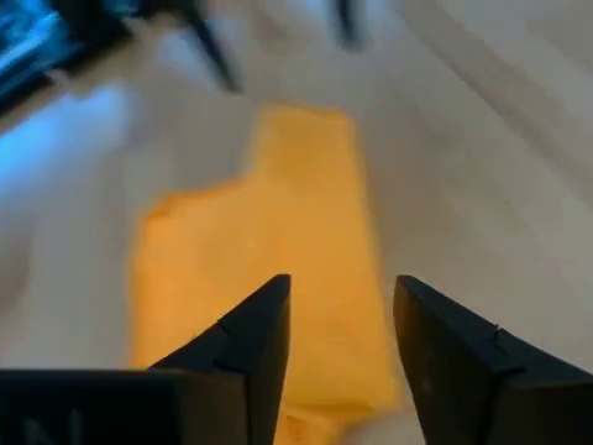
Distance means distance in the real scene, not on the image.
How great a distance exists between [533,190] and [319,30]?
0.212 m

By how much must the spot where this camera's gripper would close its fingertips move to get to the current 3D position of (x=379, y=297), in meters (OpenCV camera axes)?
(0.025, 0.015, 0.077)

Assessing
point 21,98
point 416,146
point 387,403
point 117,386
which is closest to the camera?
point 117,386

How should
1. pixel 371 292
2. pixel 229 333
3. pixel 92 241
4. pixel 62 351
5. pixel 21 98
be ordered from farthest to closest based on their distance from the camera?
pixel 21 98
pixel 92 241
pixel 62 351
pixel 371 292
pixel 229 333

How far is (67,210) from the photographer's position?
1.095 feet

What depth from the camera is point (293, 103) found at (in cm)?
28.3

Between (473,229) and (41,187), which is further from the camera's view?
(41,187)

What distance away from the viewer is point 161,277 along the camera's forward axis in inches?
9.72

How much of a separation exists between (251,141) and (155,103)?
5.26 inches

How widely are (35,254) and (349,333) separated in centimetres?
27.2

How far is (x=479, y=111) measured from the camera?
0.214m

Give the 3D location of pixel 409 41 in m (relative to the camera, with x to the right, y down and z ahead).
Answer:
(0.076, -0.122, 0.266)

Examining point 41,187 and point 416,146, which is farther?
point 41,187

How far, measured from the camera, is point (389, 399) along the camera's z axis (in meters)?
0.161

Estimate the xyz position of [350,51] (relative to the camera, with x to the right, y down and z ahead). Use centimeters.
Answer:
(3.9, -12.3, 28.6)

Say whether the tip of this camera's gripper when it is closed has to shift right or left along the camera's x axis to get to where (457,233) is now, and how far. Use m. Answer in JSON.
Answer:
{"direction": "right", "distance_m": 0.062}

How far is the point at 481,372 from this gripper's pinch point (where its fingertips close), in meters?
0.050

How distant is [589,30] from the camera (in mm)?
210

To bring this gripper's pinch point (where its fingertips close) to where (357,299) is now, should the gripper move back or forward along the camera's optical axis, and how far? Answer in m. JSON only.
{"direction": "forward", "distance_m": 0.078}

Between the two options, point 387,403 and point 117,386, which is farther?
point 387,403

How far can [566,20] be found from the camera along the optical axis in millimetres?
220

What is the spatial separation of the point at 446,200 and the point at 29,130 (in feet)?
1.482

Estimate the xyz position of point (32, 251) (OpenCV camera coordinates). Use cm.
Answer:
(-21.1, 2.3, 32.5)

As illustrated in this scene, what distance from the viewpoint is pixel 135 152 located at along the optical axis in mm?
335

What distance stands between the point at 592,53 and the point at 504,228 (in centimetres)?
11.1

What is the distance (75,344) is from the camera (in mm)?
254

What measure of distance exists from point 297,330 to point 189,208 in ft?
0.394
